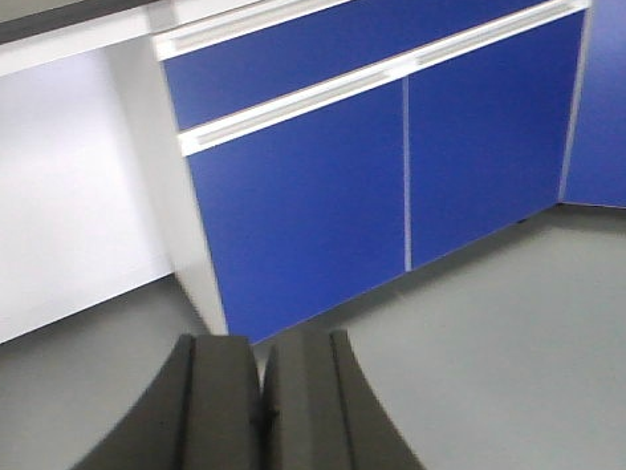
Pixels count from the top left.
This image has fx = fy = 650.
Of the point at <541, 32> and the point at <248, 85>, the one with the larger depth is the point at <541, 32>.
A string stretched from the point at <86, 177> to the point at <471, 426> would measure 79.4 centimeters.
The straight-line distance between the point at <248, 85> and the point at <219, 5> is 11.6 centimeters.
The segment joining the point at <541, 32> and the point at <622, 369> has a length of 56.8 centimeters.
Looking through the camera, the point at <471, 426> is about 107.3 centimeters away.
By my estimate, the point at <622, 369> is 112.4 centimeters from the camera.
When the point at <219, 5> and the point at <86, 177> are compared by distance to the camera, the closer is the point at <219, 5>.
